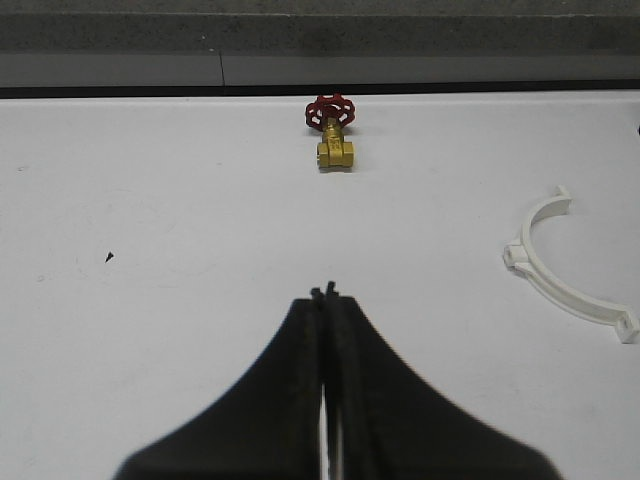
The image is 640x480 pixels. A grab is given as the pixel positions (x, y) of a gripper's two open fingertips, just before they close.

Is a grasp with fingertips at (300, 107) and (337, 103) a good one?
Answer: No

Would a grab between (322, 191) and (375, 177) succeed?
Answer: No

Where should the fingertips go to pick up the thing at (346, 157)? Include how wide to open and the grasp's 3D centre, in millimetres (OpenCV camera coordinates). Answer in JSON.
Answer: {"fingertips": [[310, 139], [350, 135]], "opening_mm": 43, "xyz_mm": [10, -82, 501]}

